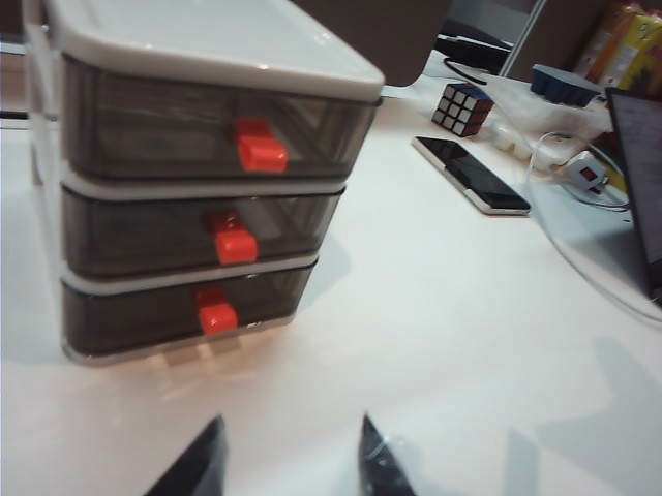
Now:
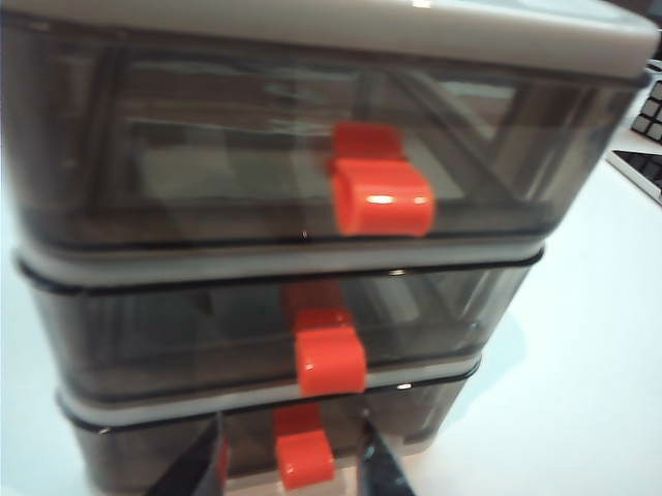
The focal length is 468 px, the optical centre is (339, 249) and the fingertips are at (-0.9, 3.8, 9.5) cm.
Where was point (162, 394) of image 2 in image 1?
[135, 274]
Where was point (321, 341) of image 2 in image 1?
[231, 236]
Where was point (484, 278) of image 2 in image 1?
[316, 204]
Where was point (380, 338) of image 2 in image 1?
[261, 241]
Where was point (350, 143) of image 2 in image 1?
[245, 128]
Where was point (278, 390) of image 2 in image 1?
[204, 272]
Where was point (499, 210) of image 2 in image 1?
[320, 165]
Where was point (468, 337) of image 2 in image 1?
[309, 243]
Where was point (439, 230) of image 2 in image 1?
[290, 174]
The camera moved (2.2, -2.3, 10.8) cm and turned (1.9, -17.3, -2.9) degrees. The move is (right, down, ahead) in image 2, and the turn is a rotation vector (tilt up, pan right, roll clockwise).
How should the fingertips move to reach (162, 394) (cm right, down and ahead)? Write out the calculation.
In image 1: (135, 274)
Lens distortion: small
Without the rotation = (135, 274) rotated by (-1.9, 17.3, 2.9) degrees = (286, 281)
Parallax in x = 286 - 162 = 124 px
Pixels from centre = 286 - 339 = -53 px
Depth = (focal length * move right - pixels from centre * move ahead) / parallax = (468 * 2.2 - (-53) * 10.8) / 124 = (1029.6 - (-572.4)) / 124 = 1602 / 124 = 12.9 cm
Right of the camera = (x - centre x) * depth / focal length = (162 - 339) * 12.9 / 468 = -4.9 cm
Down from the camera = (y - centre y) * depth / focal length = (394 - 249) * 12.9 / 468 = 4.0 cm
From the fingertips = (right, down, depth) - fingertips = (-4.9, 4.0, 12.9) - (-0.9, 3.8, 9.5) = (-4.0, 0.2, 3.4) cm
If I closed now, would that point be between the fingertips? no
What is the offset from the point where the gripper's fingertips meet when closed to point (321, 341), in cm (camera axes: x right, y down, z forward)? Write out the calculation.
In image 1: (231, 236)
Lens distortion: small
Without the rotation = (231, 236) rotated by (-1.9, 17.3, 2.9) degrees = (375, 250)
Parallax in y = 250 - 341 = -91 px
Pixels from centre = 250 - 249 = 1 px
Depth = (focal length * move down - pixels from centre * move ahead) / parallax = (468 * (-2.3) - 1 * 10.8) / (-91) = (-1076.4 - 10.8) / (-91) = -1087.2 / (-91) = 11.9 cm
Right of the camera = (x - centre x) * depth / focal length = (321 - 339) * 11.9 / 468 = -0.5 cm
Down from the camera = (y - centre y) * depth / focal length = (341 - 249) * 11.9 / 468 = 2.3 cm
From the fingertips = (right, down, depth) - fingertips = (-0.5, 2.3, 11.9) - (-0.9, 3.8, 9.5) = (0.4, -1.5, 2.4) cm
If I closed now, would that point be between the fingertips? no
